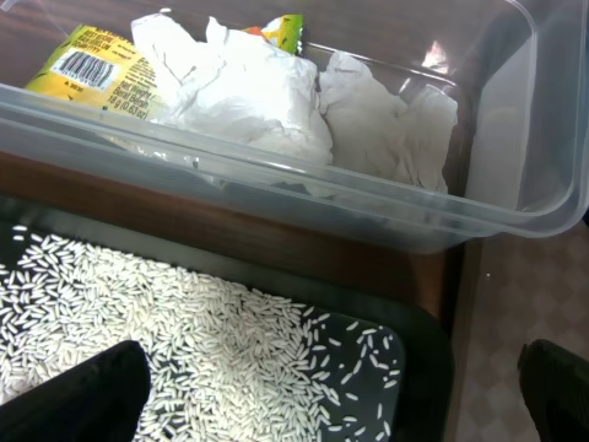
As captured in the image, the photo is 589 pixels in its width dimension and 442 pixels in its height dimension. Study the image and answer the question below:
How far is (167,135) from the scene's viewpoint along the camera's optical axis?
0.129 m

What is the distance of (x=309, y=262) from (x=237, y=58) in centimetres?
11.0

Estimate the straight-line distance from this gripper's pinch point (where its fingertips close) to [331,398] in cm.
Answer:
11.0

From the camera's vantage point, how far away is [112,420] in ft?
0.283

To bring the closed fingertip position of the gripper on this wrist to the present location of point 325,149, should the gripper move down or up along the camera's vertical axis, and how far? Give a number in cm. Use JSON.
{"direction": "up", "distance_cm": 6.8}

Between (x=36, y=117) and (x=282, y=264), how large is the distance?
0.122 metres

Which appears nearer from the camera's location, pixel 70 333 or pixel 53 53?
pixel 70 333

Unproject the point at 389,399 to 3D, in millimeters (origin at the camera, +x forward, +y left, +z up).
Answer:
(190, -47, -87)

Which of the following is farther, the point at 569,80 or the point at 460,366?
the point at 460,366

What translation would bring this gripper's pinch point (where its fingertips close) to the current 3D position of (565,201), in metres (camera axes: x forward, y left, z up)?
(0.024, -0.078, 0.040)

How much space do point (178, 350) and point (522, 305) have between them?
178 mm

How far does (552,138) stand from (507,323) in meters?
0.106

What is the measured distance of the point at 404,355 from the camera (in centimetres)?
19.5

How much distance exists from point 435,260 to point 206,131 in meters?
0.136

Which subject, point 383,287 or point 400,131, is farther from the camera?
point 383,287

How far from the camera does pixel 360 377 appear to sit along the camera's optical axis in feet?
0.633

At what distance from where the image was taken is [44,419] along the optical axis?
0.219ft

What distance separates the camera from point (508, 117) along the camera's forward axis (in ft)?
0.591

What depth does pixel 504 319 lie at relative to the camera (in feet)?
0.658

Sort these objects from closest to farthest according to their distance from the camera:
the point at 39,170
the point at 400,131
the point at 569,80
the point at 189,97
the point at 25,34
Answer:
the point at 569,80
the point at 400,131
the point at 189,97
the point at 39,170
the point at 25,34

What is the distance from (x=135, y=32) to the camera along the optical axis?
203mm

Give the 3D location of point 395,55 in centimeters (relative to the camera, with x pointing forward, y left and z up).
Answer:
(23.6, -6.2, 10.0)

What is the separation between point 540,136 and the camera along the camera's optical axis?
0.486 feet

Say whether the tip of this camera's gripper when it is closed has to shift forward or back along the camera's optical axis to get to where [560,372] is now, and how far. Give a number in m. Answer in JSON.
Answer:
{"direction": "back", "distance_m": 0.019}

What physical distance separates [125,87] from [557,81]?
20.2cm

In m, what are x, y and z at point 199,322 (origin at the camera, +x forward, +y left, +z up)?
(0.201, 0.046, -0.050)

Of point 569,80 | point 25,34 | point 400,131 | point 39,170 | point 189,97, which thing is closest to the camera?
point 569,80
